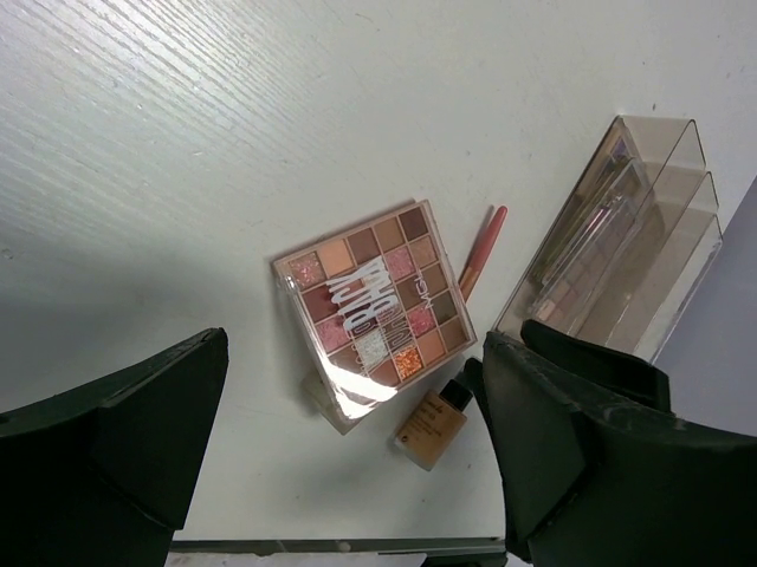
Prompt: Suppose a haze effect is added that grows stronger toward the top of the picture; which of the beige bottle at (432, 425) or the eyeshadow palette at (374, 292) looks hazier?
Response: the eyeshadow palette

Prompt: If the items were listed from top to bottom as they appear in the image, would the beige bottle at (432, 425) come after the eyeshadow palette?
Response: yes

